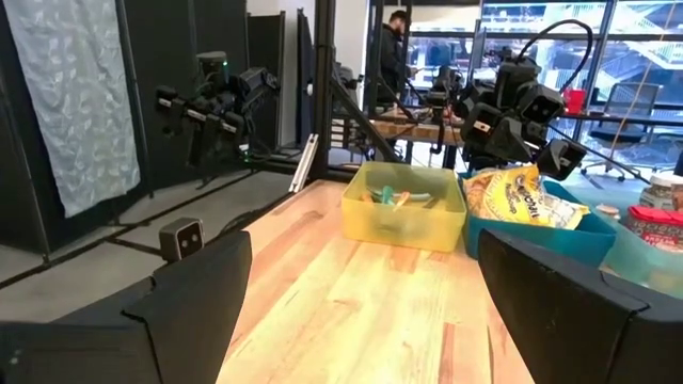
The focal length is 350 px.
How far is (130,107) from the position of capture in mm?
2588

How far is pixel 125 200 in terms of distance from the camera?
257.2cm

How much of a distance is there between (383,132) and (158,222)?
177.9 cm

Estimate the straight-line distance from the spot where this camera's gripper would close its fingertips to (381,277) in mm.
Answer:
349

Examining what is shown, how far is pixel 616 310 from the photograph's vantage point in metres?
0.064

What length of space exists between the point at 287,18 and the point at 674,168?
461.0 centimetres

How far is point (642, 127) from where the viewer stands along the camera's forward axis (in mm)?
3913

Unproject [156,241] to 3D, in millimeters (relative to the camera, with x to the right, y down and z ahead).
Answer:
(-1195, 342, 2254)

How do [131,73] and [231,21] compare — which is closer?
[131,73]

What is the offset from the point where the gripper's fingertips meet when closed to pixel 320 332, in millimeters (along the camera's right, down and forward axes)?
(-29, 123, 234)

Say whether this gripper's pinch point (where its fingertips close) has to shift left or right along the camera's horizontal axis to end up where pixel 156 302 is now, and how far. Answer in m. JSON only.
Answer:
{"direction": "left", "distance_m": 0.044}

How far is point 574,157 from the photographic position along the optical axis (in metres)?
0.533

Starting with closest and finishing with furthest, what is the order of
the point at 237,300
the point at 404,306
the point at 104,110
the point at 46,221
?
the point at 237,300 → the point at 404,306 → the point at 46,221 → the point at 104,110

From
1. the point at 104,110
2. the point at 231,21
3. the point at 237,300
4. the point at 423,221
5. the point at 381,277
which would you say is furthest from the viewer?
the point at 231,21

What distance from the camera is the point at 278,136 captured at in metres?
4.399

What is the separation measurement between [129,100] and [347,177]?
244.6 centimetres

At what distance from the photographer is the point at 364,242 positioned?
20.91 inches

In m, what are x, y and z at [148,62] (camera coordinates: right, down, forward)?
(-1.474, -0.980, 2.664)

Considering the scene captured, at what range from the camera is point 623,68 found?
3943 mm

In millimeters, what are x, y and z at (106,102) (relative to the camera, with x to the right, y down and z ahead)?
(-1581, -584, 2331)

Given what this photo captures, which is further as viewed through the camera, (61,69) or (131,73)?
(131,73)

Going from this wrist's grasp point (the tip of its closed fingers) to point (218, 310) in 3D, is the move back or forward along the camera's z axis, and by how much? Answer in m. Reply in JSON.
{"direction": "back", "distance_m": 0.025}

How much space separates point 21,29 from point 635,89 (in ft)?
17.903

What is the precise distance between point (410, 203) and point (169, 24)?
2.870 metres

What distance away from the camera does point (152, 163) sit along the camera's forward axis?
9.446 ft

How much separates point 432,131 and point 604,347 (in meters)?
1.715

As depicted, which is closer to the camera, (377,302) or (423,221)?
(377,302)
